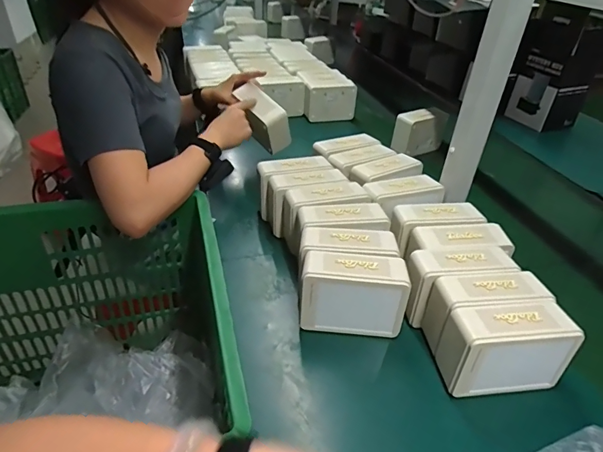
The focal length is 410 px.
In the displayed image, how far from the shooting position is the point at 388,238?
22.91 inches

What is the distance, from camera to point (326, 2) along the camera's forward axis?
88.05 inches

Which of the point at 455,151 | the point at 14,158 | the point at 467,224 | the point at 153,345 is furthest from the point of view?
the point at 14,158

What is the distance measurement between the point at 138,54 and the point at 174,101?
0.402 feet

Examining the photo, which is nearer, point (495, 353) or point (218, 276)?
point (495, 353)

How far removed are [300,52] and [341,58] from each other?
3.235 feet

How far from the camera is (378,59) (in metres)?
1.677

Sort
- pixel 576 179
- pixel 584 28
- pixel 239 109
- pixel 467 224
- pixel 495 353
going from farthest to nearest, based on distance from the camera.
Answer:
pixel 576 179
pixel 584 28
pixel 239 109
pixel 467 224
pixel 495 353

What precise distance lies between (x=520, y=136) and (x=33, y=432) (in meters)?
1.310

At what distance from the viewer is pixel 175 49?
49.81 inches

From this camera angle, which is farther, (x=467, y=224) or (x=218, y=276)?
(x=467, y=224)

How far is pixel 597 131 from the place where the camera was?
1188 mm

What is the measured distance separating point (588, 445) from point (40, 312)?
2.826ft

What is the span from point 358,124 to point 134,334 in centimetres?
79.9

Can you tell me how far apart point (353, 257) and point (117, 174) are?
0.365 meters

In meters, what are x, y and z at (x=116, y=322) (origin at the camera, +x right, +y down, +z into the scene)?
(-0.373, 0.194, 0.825)

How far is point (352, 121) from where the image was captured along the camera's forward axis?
1.178m

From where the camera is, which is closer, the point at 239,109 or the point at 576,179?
the point at 239,109

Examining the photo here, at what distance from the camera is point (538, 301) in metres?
0.494

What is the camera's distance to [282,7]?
2.024 m

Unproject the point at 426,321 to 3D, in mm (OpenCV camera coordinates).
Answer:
(175, 134, 577)

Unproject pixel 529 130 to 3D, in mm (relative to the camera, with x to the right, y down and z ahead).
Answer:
(670, -282, 1204)

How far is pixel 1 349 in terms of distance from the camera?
78.0 centimetres
